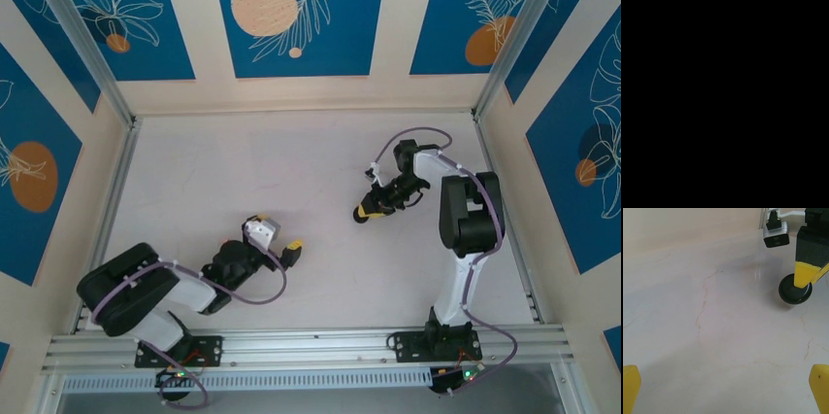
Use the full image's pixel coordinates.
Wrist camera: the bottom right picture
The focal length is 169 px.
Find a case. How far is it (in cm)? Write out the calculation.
Pixel: (795, 291)
Opposite edges: (780, 282), (808, 298)
Apparent size = sqrt((808 - 780)^2 + (298 - 282)^2) = 32 px
Actual size: about 4.9 cm
Depth = focal length * actual size / apparent size = 169 * 4.9 / 32 = 25.9 cm
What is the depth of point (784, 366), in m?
0.203
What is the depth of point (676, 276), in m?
0.382
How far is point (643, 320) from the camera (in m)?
0.267
